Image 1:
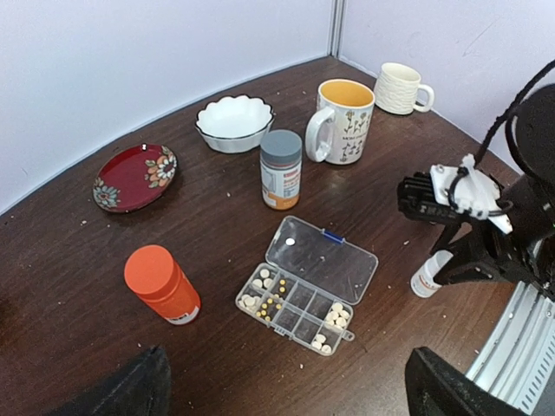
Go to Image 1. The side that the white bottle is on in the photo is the right.
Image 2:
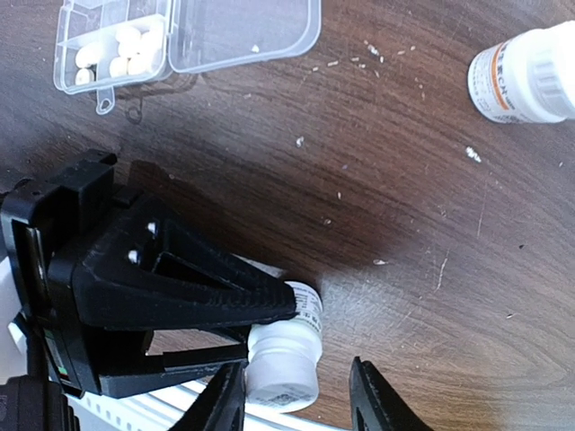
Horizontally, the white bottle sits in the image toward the right.
